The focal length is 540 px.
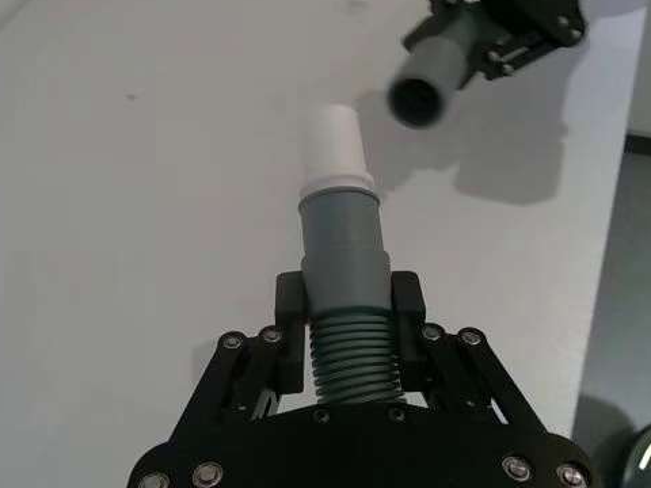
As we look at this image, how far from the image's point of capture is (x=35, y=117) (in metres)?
0.361

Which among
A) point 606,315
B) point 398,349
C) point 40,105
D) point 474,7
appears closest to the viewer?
point 398,349

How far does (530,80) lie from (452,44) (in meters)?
0.126

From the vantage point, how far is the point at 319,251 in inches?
6.49

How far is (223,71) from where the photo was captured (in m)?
0.380

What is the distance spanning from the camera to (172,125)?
35.0 centimetres

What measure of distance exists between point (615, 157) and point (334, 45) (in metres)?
0.203

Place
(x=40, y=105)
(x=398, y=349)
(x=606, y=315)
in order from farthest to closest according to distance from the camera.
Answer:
1. (x=606, y=315)
2. (x=40, y=105)
3. (x=398, y=349)

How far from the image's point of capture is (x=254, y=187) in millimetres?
317

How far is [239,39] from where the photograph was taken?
0.398m

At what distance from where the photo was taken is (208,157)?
1.090 ft

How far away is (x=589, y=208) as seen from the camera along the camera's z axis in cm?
29.0

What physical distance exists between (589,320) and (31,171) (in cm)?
33.0

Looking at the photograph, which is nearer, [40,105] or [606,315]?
[40,105]

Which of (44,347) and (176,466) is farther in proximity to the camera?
(44,347)

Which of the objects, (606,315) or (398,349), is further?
(606,315)

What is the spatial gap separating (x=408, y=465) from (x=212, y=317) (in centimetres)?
18.2

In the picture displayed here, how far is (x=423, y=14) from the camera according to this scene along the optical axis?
0.393m

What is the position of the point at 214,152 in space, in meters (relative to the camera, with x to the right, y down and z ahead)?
(-0.069, -0.058, 0.335)

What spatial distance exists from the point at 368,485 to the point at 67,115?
1.130 feet

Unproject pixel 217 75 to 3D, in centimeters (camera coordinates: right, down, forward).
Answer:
(-7.7, -12.0, 37.7)

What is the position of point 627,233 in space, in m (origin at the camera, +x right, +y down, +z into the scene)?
(0.620, -0.021, 1.086)

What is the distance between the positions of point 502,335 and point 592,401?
2.562ft
